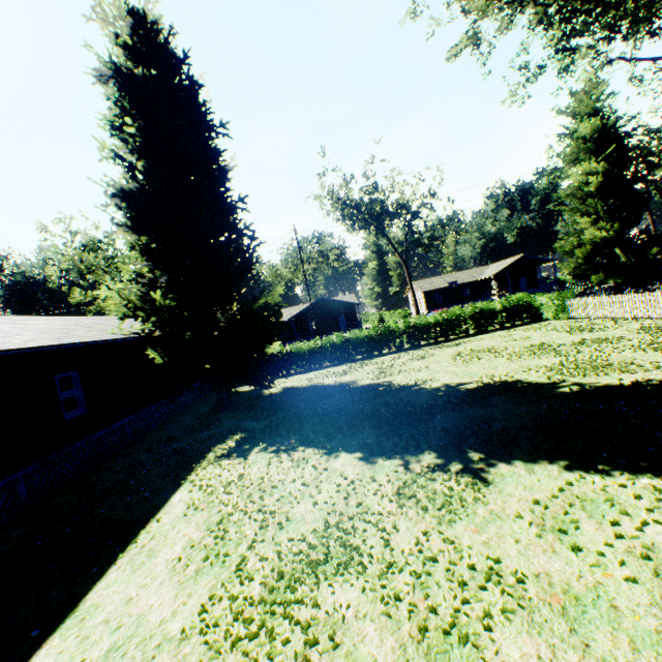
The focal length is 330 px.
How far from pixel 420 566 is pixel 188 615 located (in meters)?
3.21

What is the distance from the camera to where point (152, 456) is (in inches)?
468

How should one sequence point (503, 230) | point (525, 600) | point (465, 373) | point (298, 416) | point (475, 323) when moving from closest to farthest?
point (525, 600), point (298, 416), point (465, 373), point (475, 323), point (503, 230)

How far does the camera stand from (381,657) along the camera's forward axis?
11.2 ft

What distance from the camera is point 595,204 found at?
24000 millimetres

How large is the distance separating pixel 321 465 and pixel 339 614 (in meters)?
4.19

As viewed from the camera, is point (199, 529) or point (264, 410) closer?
point (199, 529)

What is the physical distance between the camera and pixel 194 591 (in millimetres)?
4914

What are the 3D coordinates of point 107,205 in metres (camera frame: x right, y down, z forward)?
(-10.72, -6.02, 15.84)

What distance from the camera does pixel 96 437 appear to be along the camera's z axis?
1271cm

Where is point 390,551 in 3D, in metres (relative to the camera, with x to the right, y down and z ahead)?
(0.86, 3.18, 4.77)

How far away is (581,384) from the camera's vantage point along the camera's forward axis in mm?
9859

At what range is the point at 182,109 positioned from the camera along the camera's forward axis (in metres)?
16.4

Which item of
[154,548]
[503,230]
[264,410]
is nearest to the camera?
[154,548]

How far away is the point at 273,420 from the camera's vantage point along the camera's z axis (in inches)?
519

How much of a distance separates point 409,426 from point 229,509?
202 inches

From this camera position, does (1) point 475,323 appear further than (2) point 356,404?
Yes

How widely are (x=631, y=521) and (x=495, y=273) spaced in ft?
178

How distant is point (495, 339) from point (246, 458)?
55.4 ft

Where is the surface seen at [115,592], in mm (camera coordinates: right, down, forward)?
(-3428, 4152, 5262)

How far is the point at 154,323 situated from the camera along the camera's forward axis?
47.8ft

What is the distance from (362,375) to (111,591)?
14029 mm

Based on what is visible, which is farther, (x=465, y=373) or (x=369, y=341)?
(x=369, y=341)
